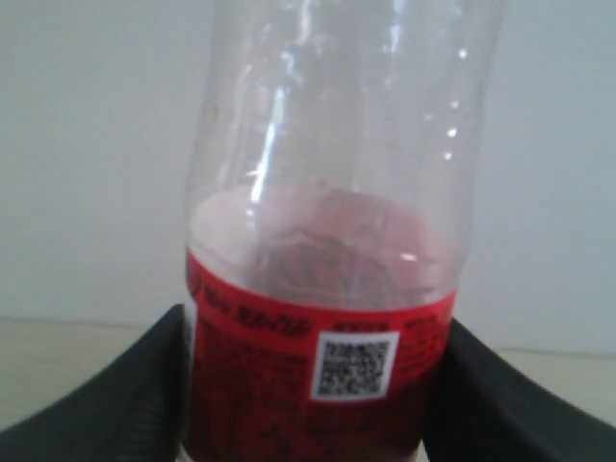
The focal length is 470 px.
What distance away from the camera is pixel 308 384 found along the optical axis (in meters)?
0.08

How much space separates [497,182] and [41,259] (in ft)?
1.54

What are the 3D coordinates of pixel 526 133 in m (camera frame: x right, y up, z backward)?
(0.158, 0.056, -0.344)

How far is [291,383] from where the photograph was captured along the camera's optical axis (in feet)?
0.26

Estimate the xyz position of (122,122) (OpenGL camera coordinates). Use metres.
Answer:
(-0.151, 0.073, -0.391)

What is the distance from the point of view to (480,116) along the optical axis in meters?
0.34

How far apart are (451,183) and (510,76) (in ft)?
0.28

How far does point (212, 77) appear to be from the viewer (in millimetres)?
349

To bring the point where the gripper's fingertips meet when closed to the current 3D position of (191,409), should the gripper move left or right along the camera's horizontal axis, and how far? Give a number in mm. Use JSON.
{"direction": "left", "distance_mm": 23}

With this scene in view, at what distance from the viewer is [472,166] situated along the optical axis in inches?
14.33

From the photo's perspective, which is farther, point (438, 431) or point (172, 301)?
point (172, 301)

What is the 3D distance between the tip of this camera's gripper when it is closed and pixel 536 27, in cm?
27.0

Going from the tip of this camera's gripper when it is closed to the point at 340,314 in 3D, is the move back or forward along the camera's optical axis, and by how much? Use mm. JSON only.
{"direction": "back", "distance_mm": 45}

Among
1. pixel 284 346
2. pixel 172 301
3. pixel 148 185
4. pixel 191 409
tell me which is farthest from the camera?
pixel 172 301

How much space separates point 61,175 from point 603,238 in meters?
0.48

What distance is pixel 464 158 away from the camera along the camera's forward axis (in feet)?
1.17

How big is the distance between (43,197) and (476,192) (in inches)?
15.67

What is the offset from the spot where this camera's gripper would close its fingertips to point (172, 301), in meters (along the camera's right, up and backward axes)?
(-0.153, -0.072, -0.426)

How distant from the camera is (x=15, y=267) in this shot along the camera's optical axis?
541 millimetres

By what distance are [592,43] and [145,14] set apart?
0.29 meters

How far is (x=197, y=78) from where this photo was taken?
35.5 centimetres

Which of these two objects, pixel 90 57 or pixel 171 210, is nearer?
pixel 90 57

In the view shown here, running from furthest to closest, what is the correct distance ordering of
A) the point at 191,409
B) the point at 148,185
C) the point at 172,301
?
the point at 172,301
the point at 148,185
the point at 191,409

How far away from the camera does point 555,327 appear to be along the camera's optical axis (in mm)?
477

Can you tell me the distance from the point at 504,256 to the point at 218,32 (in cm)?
30.4

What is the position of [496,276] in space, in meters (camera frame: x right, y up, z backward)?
(0.176, -0.061, -0.443)

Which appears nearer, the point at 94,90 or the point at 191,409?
the point at 191,409
